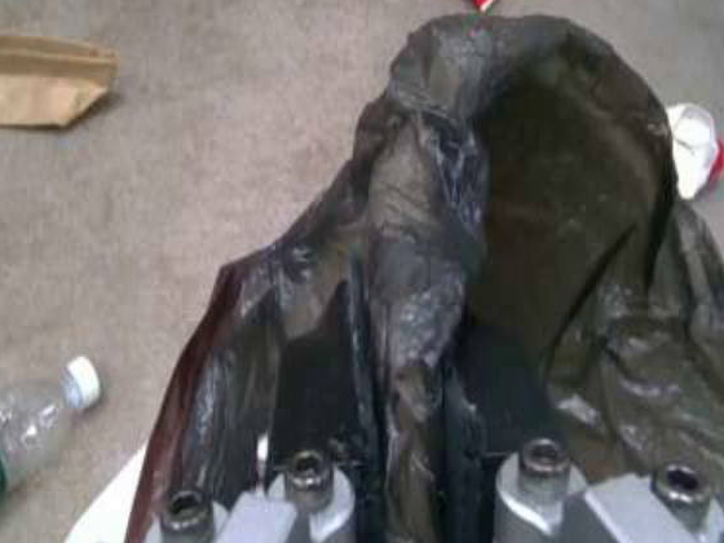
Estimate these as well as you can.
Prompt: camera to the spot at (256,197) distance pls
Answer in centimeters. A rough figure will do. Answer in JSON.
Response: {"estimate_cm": 74}

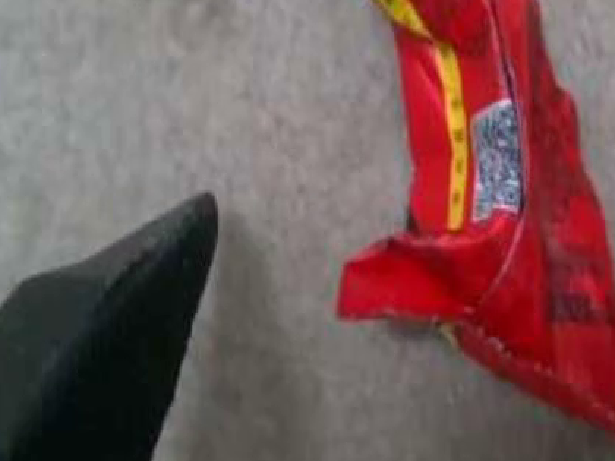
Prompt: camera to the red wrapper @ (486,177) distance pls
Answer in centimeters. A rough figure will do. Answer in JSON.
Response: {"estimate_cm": 11}

